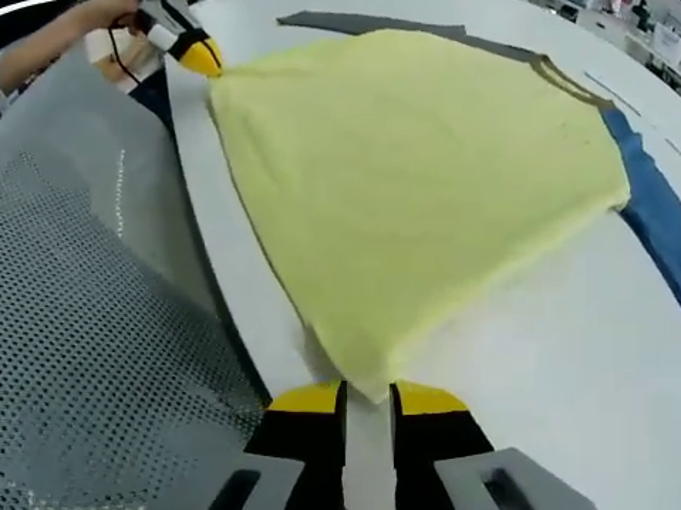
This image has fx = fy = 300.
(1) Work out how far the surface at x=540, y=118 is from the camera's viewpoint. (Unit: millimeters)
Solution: around 218 mm
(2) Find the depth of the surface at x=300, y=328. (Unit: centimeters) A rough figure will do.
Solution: around 15 cm
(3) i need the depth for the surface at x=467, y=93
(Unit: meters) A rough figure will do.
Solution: around 0.24 m
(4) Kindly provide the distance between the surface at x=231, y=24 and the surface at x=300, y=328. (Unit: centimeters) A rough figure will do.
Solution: around 70 cm
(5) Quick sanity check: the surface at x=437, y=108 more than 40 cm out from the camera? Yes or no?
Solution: no
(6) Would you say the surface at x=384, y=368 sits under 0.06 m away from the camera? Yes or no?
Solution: no
